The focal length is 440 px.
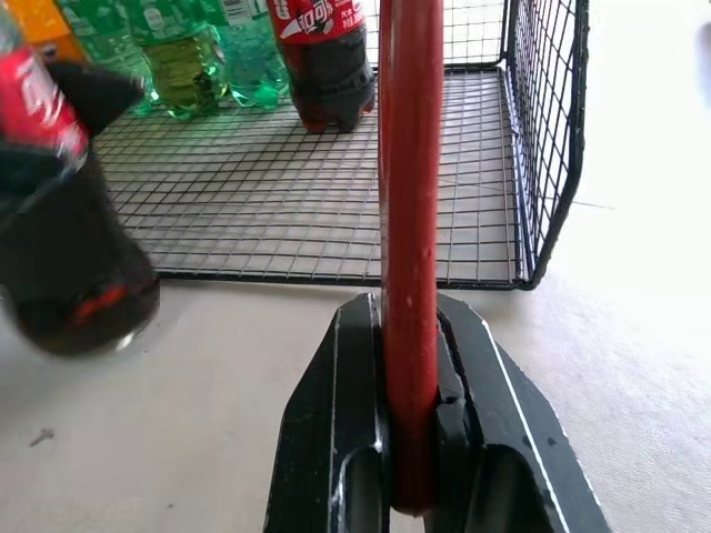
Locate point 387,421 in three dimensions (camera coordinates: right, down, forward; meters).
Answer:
(0.005, 0.022, 0.060)

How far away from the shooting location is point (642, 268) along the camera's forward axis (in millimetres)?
187

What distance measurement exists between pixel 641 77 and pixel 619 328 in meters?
0.24

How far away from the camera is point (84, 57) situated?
0.36 m

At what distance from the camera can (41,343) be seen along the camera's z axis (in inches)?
6.59

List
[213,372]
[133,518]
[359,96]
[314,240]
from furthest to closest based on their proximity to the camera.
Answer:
[359,96] > [314,240] > [213,372] > [133,518]

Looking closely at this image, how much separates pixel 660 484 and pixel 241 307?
0.564 feet

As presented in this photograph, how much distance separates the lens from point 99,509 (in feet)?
0.49

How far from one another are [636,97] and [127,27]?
0.36 m

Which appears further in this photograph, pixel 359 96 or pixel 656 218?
pixel 359 96

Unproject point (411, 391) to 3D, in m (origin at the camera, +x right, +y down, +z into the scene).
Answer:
(0.009, 0.018, 0.060)

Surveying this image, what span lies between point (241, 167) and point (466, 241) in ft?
0.55

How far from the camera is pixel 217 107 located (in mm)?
366

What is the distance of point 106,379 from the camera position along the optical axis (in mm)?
191

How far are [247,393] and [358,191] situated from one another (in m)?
0.14

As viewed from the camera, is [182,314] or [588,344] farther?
[182,314]

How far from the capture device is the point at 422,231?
5.8cm

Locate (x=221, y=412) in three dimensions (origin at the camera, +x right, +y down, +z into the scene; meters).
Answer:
(-0.050, 0.058, 0.170)

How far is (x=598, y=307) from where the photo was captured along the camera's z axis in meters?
0.18

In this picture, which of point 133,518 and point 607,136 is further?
point 607,136

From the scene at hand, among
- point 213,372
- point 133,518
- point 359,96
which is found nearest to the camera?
point 133,518

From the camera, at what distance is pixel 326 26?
10.19 inches

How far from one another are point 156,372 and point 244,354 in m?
0.04
